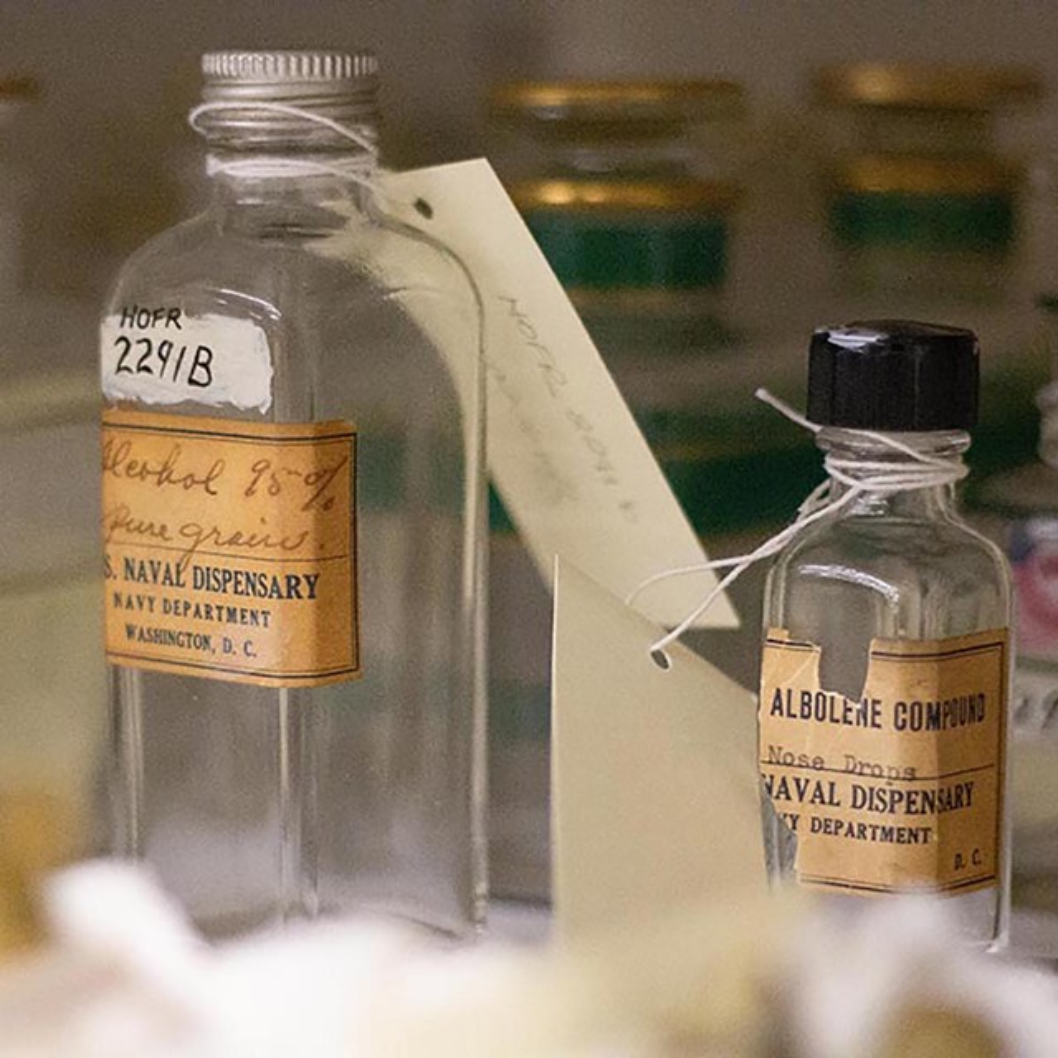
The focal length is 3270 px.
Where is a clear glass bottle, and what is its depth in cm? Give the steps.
Pixel: (407, 528)
Endpoints: (295, 52), (321, 911)
Size in pixels = √((321 − 295)² + (911 − 52)²) = 859 px
Actual size ≈ 14.5 cm
Distance = focal length × actual size / size in pixels = 3270 × 14.5 / 859 = 55.2 cm
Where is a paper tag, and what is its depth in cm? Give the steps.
Pixel: (559, 409)
Endpoints: (437, 167), (665, 624)
Size in pixels = √((665 − 437)² + (624 − 167)²) = 511 px
Actual size ≈ 8.9 cm
Distance = focal length × actual size / size in pixels = 3270 × 8.9 / 511 = 57.0 cm
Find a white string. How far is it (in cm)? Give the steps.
Pixel: (817, 505)
Endpoints: (629, 604), (913, 448)
Size in pixels = √((913 − 629)² + (604 − 448)²) = 324 px
Actual size ≈ 5.1 cm
Distance = focal length × actual size / size in pixels = 3270 × 5.1 / 324 = 51.5 cm
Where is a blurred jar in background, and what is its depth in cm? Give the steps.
Pixel: (655, 346)
Endpoints: (543, 895), (668, 81)
Size in pixels = √((668 − 543)² + (895 − 81)²) = 824 px
Actual size ≈ 14.8 cm
Distance = focal length × actual size / size in pixels = 3270 × 14.8 / 824 = 58.7 cm
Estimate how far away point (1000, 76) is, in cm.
59.3
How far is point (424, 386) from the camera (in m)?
0.555
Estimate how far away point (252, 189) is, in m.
0.556
